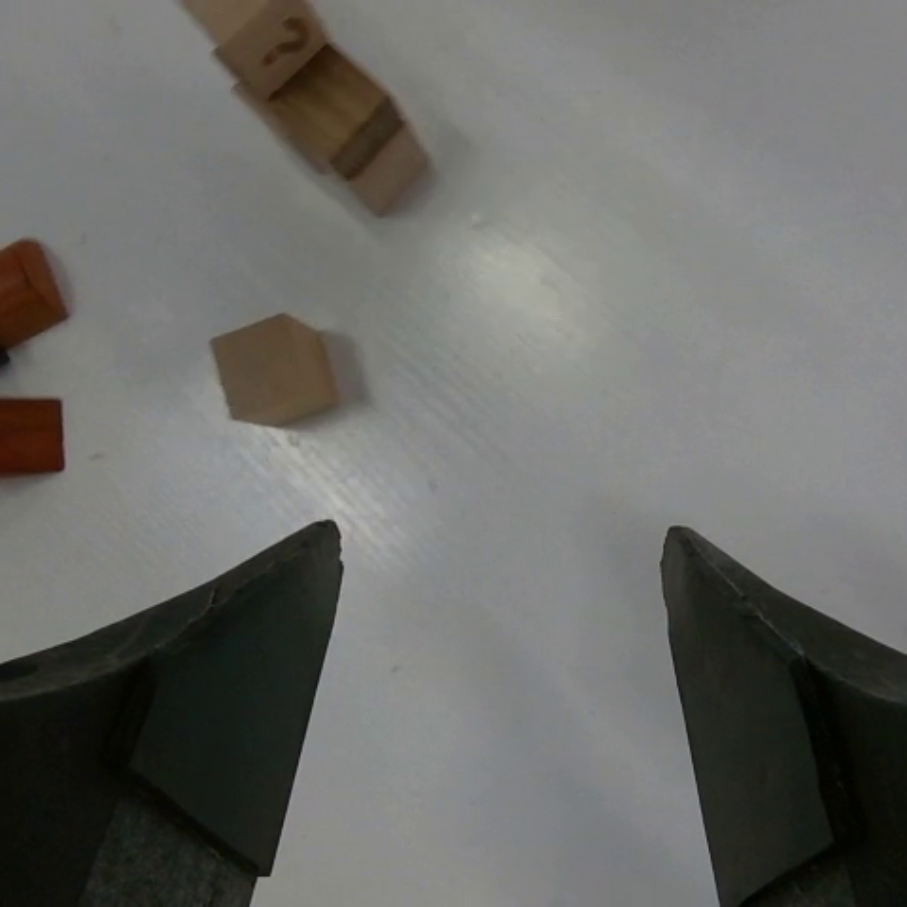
- If you push the tan cube at column 273, row 363 sideways from its left side, as seen from the camera, does it move away from the gripper or toward the gripper?
- toward the gripper
- If a grasp were aimed at the exact centre of this view, on which side of the tan cube at column 273, row 363 would the gripper close, left or right?
- right
